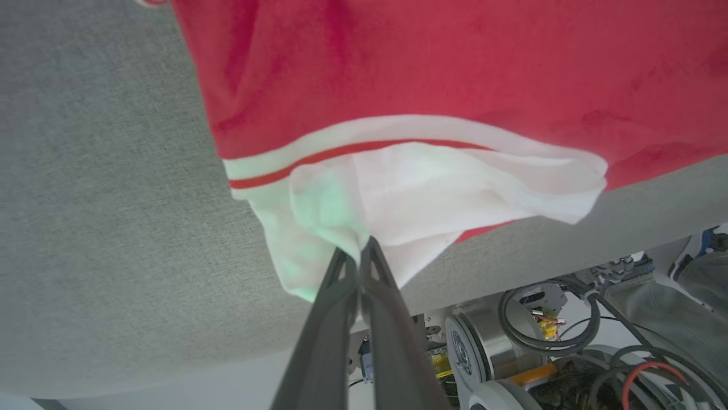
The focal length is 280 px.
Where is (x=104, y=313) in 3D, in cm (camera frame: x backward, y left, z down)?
(-16.6, 16.3, 6.0)

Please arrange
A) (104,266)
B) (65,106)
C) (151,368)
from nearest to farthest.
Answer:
(65,106), (104,266), (151,368)

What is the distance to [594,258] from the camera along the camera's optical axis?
0.852 feet

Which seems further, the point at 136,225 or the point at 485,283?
the point at 485,283

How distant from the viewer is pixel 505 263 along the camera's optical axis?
0.751 ft

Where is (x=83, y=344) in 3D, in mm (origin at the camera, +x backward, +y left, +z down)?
(-176, 190, 86)

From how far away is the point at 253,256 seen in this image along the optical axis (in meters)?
0.17

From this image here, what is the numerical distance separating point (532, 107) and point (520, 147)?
0.02m

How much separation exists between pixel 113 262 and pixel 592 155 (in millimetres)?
280

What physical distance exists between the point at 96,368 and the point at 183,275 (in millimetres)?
117

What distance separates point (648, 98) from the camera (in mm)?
150

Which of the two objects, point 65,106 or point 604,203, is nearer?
point 65,106

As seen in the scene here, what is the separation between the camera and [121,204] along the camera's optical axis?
0.445ft

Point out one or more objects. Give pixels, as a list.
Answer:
- white sleeve [432, 193]

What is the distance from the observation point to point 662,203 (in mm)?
241

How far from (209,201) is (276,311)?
3.75 inches

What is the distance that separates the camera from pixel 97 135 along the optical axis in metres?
0.12

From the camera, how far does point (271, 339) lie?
21.7 cm
